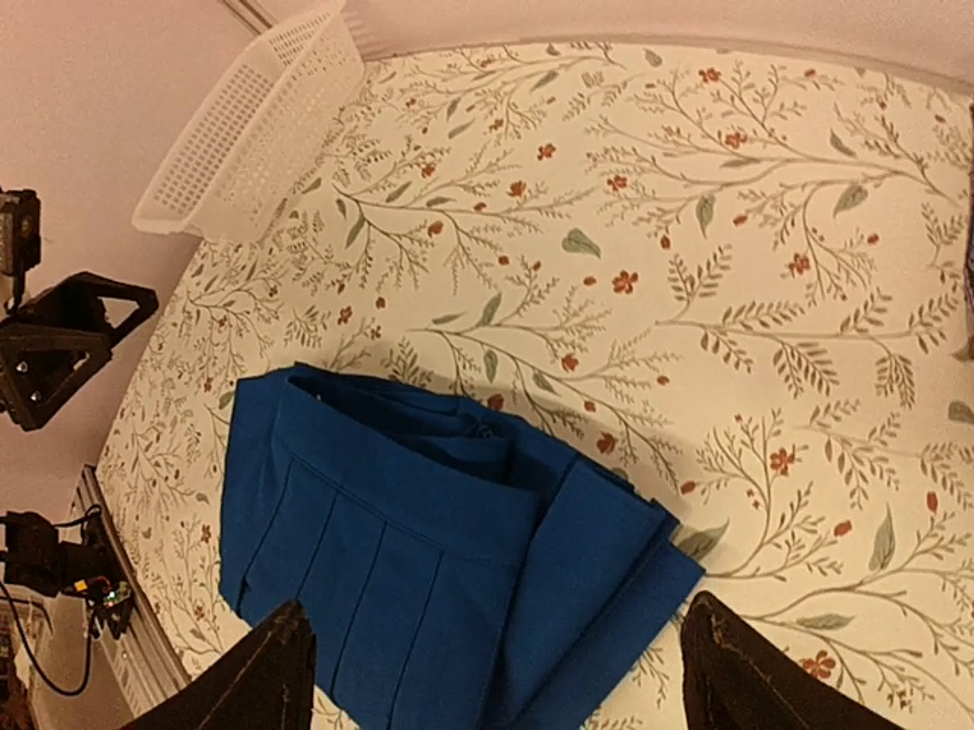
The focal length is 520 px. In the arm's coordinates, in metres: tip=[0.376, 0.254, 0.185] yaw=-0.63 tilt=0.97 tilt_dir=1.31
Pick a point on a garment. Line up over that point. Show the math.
Garment: pixel (426, 563)
Going straight down, the gripper lands at: (655, 594)
Offset right in the image ≈ -0.110 m
Offset up in the image ≈ 0.021 m
Image right, in the arm's axes = (cos(yaw), sin(yaw)) = (cos(-0.63), sin(-0.63)) = (0.808, -0.589)
Image up, in the arm's axes = (-sin(yaw), cos(yaw)) = (0.589, 0.808)
Move = offset right · image right + offset up · image up = -0.110 · (0.808, -0.589) + 0.021 · (0.589, 0.808) = (-0.077, 0.082) m
New position = tip + move = (0.376, 0.254) + (-0.077, 0.082) = (0.299, 0.336) m
Length of the move = √((-0.077)² + 0.082²) = 0.112 m
Lined up already (within 0.02 m)? 0.112 ≥ 0.02, so no
